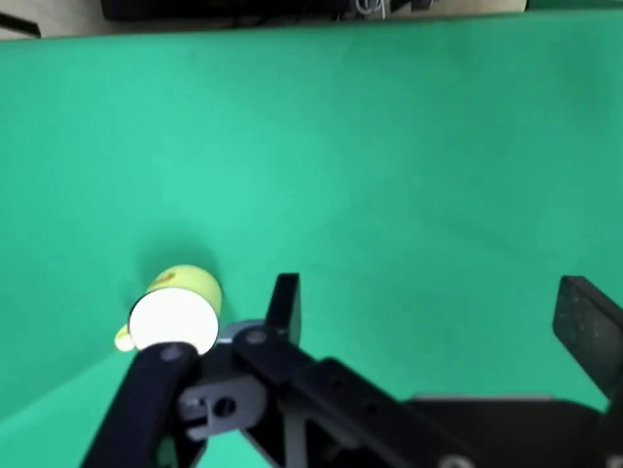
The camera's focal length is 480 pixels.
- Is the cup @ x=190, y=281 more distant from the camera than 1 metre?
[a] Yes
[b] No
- [b]
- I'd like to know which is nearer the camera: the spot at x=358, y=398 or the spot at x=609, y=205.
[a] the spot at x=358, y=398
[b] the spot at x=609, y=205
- [a]
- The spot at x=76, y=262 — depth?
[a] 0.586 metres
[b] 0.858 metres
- [a]
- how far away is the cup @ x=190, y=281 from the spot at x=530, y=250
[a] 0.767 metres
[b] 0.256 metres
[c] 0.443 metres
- [c]
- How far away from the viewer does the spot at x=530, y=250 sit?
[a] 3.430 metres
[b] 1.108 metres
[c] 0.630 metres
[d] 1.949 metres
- [c]
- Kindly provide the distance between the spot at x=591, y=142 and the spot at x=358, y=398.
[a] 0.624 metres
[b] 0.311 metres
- [a]
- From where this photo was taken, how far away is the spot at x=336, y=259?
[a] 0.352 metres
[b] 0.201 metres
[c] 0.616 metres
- [c]
